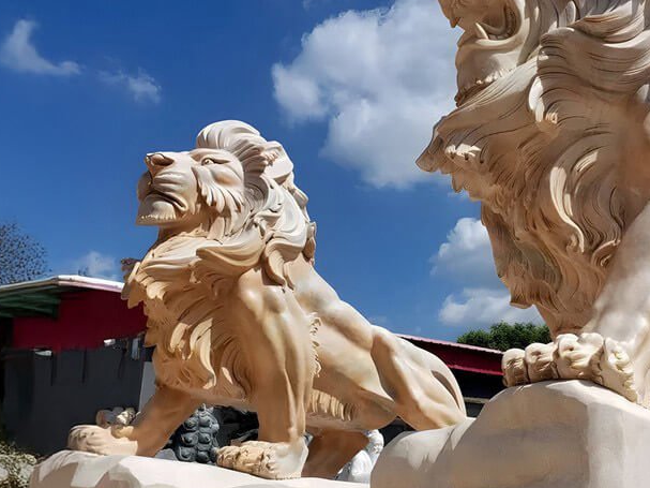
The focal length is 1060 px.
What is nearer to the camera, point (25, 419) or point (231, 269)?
point (231, 269)

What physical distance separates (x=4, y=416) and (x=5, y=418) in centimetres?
6

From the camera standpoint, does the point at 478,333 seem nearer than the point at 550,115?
No

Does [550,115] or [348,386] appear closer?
[550,115]

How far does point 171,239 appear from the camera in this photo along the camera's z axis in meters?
2.92

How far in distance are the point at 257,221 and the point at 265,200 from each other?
0.33ft

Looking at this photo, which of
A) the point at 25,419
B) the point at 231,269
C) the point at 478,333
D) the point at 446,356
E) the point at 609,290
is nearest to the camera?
the point at 609,290

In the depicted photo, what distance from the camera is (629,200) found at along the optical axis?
154 cm

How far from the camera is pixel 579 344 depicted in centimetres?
119

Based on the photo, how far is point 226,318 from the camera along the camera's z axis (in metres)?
2.91

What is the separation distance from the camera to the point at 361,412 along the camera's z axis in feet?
10.2

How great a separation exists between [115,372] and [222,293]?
411 inches

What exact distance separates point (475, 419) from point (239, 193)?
5.89 ft

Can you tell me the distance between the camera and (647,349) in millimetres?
1358

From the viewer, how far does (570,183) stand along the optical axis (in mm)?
1572

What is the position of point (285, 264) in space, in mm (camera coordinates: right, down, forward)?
(-103, 56, 2996)

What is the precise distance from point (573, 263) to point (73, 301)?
11427 millimetres

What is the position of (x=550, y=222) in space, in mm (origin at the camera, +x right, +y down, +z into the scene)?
(348, -33, 1593)

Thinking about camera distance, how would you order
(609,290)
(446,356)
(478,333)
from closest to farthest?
(609,290)
(446,356)
(478,333)

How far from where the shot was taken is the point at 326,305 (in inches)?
122

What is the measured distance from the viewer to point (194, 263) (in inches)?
112

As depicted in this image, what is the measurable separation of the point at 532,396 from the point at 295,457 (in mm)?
1642

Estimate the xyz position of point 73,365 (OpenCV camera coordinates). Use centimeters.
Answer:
(-315, 154, 1407)
